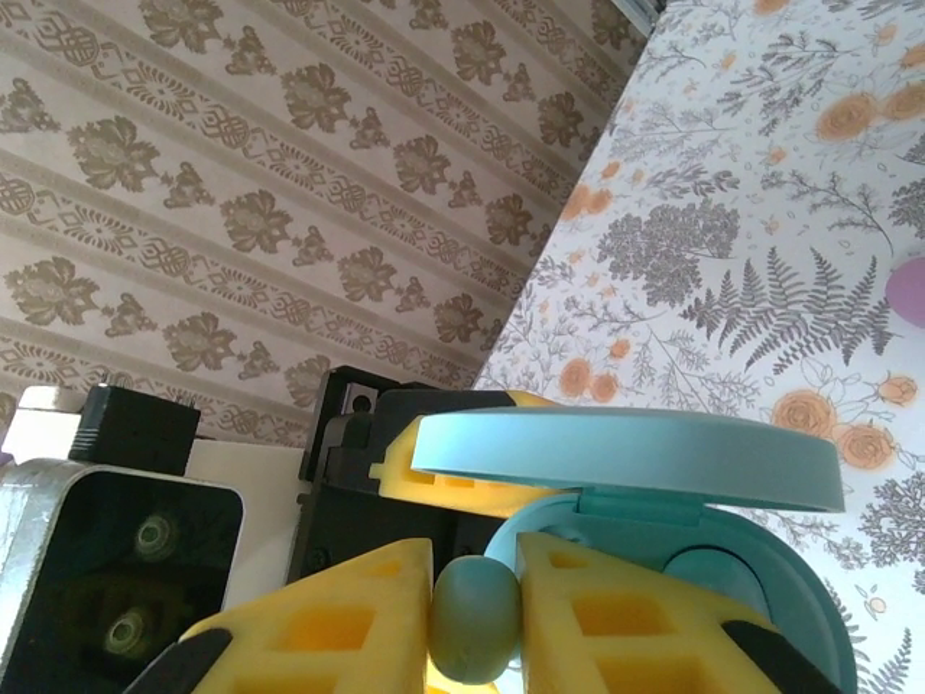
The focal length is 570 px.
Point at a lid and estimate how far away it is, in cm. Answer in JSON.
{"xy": [622, 453], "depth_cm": 6.1}
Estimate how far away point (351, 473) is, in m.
0.137
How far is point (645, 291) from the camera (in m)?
0.527
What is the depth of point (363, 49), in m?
0.585
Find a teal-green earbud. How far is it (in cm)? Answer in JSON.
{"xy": [476, 620], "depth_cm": 7.9}
